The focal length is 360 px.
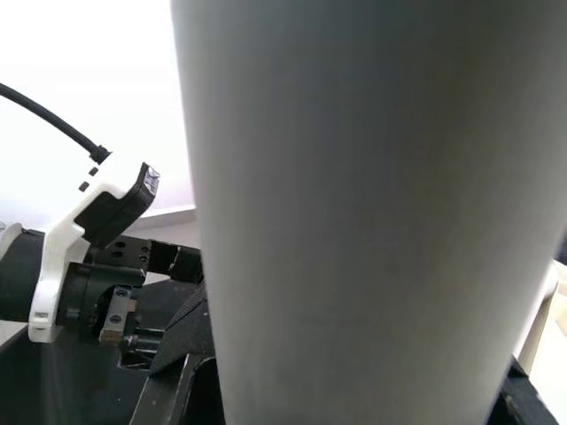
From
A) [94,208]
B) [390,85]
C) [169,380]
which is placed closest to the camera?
[390,85]

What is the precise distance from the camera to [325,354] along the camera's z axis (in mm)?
55

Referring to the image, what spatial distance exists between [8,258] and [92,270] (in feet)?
0.120

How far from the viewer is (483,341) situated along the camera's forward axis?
5.6 cm

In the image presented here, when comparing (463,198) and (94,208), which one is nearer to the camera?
(463,198)

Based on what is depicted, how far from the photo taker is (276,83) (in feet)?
0.141

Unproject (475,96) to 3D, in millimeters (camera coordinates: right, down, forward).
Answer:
(22, -13, 40)

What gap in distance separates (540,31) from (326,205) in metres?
0.030

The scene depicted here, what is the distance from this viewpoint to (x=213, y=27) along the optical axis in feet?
0.145

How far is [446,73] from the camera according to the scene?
39 mm

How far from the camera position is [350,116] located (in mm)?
42

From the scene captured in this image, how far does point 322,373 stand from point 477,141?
41 mm

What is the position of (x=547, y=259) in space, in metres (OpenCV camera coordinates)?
(0.041, 0.008, 0.055)

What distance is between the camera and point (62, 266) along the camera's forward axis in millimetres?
174

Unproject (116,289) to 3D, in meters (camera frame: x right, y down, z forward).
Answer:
(-0.087, 0.042, 0.186)

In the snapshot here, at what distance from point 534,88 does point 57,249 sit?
0.194 m

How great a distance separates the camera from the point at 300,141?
4.4 centimetres

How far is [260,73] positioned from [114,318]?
6.87 inches

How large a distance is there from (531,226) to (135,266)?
193mm

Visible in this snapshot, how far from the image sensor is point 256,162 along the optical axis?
4.8 cm

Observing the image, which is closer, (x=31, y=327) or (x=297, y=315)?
(x=297, y=315)

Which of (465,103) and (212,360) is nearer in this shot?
(465,103)

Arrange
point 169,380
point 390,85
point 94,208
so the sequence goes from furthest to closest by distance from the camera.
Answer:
point 94,208 → point 169,380 → point 390,85
